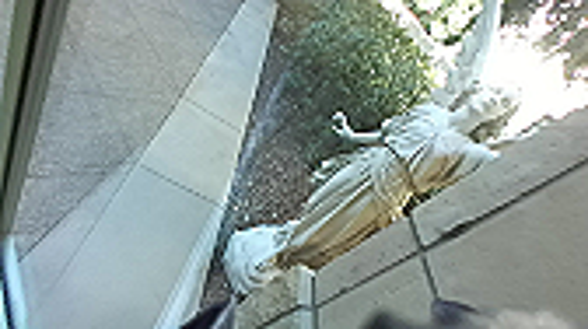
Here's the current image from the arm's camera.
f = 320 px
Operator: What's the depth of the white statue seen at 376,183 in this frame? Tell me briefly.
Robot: 1123 mm, roughly.
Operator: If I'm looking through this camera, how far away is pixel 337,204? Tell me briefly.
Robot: Looks like 1226 mm.
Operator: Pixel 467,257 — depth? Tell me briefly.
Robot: Looks like 484 mm.
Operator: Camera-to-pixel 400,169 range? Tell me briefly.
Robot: 1085 mm, roughly.
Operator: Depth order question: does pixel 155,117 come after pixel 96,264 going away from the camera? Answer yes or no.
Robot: Yes.
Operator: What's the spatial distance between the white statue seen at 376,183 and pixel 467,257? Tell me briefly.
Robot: Approximately 643 mm.
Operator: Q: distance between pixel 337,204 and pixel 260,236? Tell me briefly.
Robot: My estimate is 435 mm.
